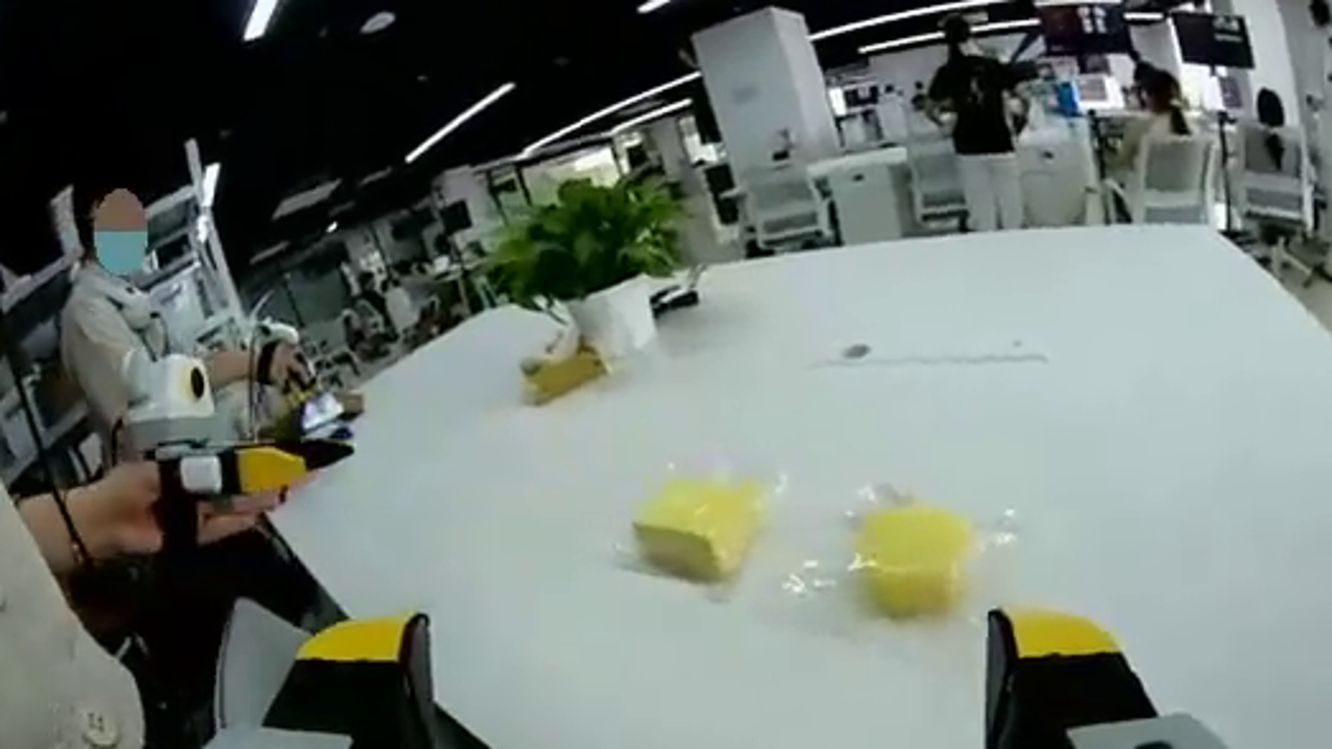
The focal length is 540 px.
Input: Which is nearer to the camera, would you say: the small yellow box near (564,375) or the square block near (704,526)? Answer in a sentence.
Output: Comparing how far the small yellow box near (564,375) and the square block near (704,526) are from the camera, the nearer is the square block.
Input: What width must the gripper clear to close on the square block near (704,526)? Answer in a sentence.
Output: In reality, the square block near (704,526) is 10.1 centimetres wide.
Input: how far away is the rounder block near (915,556) from the camera in this shot
Answer in a sentence.
Output: The camera sees the rounder block near (915,556) at a depth of 31.2 centimetres.
Input: Distance from camera: which is greater, the table near (1162,419) or the potted plant near (589,253)? Answer in a sentence.
Output: Ranking the table near (1162,419) and the potted plant near (589,253) by depth, the farther comes out as the potted plant.
